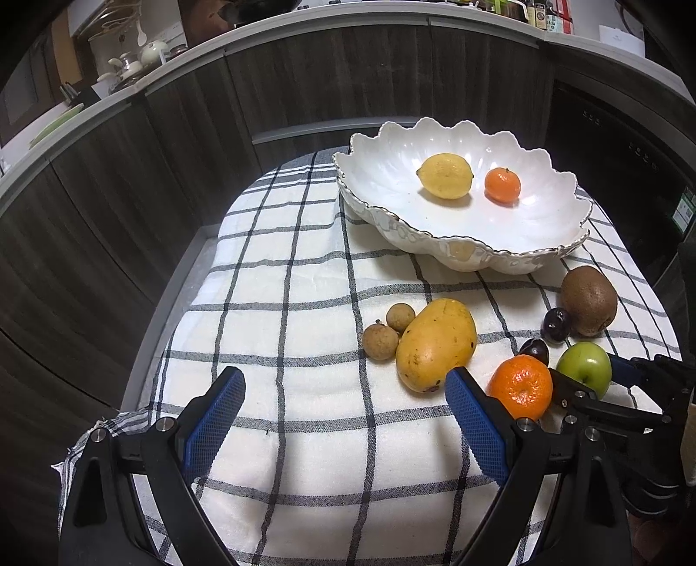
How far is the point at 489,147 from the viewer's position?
0.299 meters

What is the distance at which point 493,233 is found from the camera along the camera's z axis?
0.247 meters

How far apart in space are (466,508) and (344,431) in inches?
3.89

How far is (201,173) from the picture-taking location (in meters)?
0.835

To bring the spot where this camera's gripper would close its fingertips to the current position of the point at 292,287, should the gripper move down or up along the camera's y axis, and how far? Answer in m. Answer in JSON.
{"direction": "up", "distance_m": 0.043}

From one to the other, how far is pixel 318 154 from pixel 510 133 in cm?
31.9

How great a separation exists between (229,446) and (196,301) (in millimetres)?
154

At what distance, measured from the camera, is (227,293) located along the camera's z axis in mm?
249

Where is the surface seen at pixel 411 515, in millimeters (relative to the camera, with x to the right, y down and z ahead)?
(41, 133, 119)

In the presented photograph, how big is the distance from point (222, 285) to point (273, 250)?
0.067 meters

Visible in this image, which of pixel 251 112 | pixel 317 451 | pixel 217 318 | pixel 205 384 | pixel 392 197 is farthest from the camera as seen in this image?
pixel 251 112

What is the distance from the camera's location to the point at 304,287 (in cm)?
24.0

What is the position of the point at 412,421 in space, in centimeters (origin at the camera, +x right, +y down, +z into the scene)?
(4.4, 8.2, 15.9)

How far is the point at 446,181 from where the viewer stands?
254mm

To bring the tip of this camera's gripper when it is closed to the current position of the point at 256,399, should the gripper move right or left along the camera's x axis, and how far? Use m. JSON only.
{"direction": "left", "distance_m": 0.065}

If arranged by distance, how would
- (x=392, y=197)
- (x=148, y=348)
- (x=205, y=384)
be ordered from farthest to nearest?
(x=148, y=348)
(x=392, y=197)
(x=205, y=384)

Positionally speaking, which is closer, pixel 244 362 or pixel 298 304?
pixel 244 362

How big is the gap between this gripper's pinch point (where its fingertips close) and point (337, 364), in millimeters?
64

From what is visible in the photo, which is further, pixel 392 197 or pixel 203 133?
pixel 203 133

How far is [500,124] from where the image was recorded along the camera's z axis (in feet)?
2.028

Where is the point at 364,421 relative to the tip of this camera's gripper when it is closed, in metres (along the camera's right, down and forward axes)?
(0.013, 0.048, 0.033)

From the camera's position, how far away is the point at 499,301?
20.6 cm

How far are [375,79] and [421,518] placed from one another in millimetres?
885

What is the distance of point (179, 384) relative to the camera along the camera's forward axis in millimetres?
192

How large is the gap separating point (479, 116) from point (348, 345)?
83.7 centimetres

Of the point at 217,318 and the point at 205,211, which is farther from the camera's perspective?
the point at 205,211

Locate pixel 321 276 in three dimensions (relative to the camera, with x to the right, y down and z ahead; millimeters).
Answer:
(-22, -19, 246)
